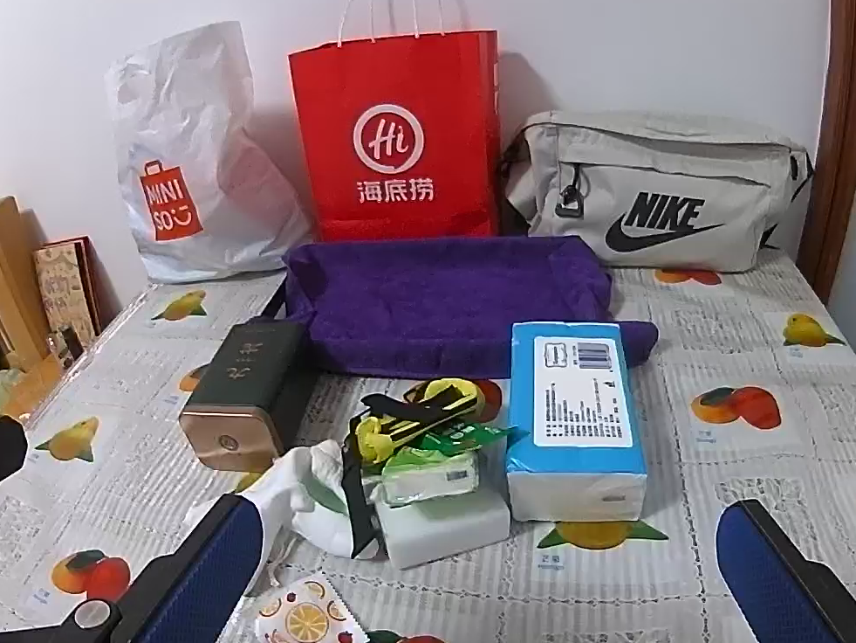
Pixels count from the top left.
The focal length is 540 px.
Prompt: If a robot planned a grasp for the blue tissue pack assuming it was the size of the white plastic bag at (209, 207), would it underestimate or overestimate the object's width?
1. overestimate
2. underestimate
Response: 1. overestimate

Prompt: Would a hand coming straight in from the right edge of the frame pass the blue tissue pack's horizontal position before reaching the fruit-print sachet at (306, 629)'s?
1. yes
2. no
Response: 1. yes

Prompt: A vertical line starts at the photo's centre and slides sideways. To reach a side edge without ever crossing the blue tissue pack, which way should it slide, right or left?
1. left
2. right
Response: 1. left

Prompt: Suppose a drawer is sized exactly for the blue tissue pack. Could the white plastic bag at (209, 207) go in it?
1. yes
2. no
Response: 2. no

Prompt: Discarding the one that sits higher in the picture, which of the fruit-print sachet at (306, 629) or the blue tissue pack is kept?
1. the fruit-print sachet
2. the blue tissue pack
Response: 1. the fruit-print sachet

